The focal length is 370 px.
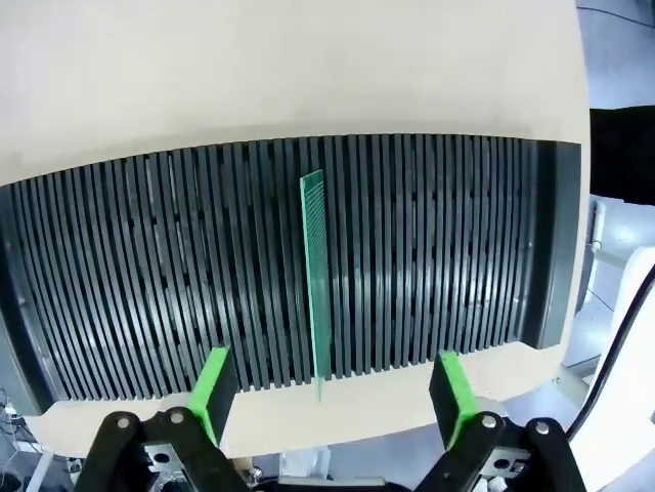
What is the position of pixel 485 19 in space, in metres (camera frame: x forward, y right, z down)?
(0.241, 0.133, -0.197)

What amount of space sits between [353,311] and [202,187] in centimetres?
13.5

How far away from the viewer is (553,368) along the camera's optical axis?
1.179 ft

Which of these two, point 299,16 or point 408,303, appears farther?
point 408,303

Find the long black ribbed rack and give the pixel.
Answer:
[154,277]

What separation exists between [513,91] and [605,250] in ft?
5.815

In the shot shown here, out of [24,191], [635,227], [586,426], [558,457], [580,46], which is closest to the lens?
[558,457]

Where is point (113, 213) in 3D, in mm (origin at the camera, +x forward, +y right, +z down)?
(210, -139, -28)

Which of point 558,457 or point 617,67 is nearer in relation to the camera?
point 558,457

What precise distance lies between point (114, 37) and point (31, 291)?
7.61 inches

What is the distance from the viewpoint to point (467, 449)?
8.9cm

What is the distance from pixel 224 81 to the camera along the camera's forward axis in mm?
222

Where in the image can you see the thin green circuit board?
(312, 277)

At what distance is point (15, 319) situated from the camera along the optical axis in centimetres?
20.0

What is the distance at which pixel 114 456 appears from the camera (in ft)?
0.261

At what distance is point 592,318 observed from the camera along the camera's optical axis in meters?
1.506

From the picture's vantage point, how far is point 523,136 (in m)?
0.275

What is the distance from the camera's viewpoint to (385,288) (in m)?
0.262

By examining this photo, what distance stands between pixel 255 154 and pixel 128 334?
0.506ft
